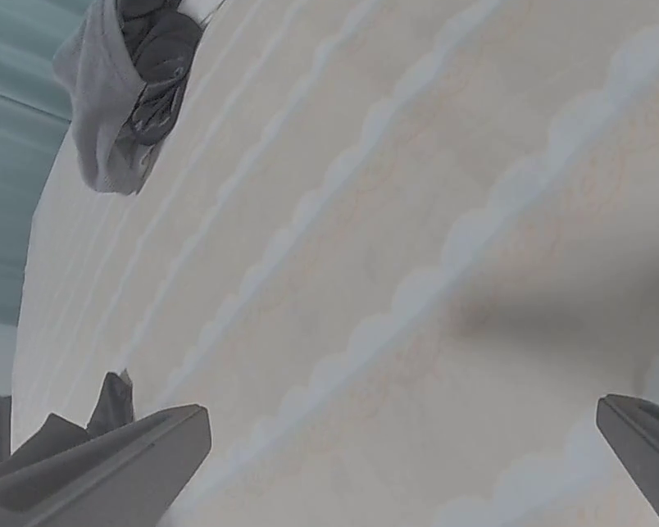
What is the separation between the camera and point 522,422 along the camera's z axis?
0.391 ft

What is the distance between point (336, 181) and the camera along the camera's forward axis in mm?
203

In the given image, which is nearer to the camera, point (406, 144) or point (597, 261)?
point (597, 261)

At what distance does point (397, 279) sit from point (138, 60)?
1.266 ft

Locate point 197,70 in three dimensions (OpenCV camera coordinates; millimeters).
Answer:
(-138, -191, 398)

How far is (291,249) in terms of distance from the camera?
22.0 centimetres

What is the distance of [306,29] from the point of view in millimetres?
254

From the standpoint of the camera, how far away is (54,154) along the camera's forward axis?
65.53 inches

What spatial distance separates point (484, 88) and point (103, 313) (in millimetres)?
468

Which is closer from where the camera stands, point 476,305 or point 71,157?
point 476,305

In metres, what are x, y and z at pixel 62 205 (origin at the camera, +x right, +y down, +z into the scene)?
(-0.627, -0.117, 0.916)

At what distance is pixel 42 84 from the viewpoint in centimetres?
140.6

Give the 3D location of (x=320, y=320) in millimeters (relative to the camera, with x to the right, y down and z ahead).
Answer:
(-4, 26, 194)

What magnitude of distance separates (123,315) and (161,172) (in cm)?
14.4

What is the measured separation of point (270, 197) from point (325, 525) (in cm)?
17.0

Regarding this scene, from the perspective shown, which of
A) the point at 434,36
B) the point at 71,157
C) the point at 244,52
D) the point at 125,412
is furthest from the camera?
the point at 71,157

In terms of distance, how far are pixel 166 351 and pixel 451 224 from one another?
251mm

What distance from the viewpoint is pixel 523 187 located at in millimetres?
130

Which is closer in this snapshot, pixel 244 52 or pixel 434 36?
pixel 434 36

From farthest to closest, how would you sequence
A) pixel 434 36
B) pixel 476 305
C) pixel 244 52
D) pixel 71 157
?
pixel 71 157 → pixel 244 52 → pixel 434 36 → pixel 476 305

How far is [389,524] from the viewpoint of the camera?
0.149 meters

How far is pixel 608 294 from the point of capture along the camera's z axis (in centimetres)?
10.5

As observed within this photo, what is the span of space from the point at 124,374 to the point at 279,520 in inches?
9.85
